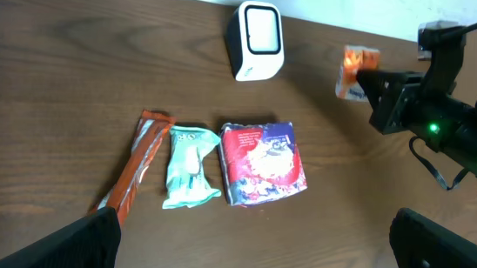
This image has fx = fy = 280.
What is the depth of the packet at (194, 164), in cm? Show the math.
Real size ≈ 11.4 cm
Edge pixels: (191, 206), (197, 128)
Size in the image = √((197 − 191)² + (206 − 128)²) = 78 px
Depth = focal length × real size / size in the image = 280 × 11.4 / 78 = 40.9 cm
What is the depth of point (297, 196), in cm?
52.4
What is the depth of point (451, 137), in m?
0.29
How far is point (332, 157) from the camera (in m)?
0.59
